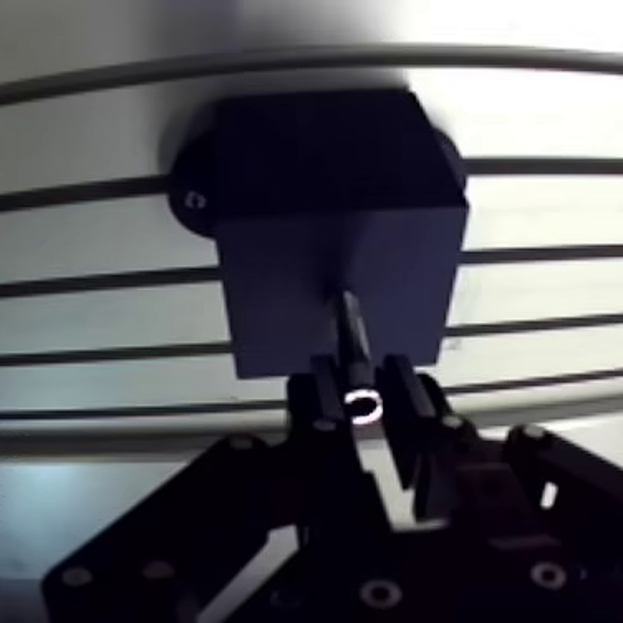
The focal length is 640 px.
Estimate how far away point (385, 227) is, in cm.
18.2
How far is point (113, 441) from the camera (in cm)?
38.0
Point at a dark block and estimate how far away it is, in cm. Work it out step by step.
Location: (342, 206)
Edge pixels: (216, 239), (464, 223)
Size in pixels = √((464 − 216)² + (239 − 223)²) = 249 px
Actual size ≈ 7.4 cm
Distance from the camera = focal length × actual size ÷ size in pixels = 640 × 7.4 ÷ 249 = 19.0 cm
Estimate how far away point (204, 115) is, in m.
0.233
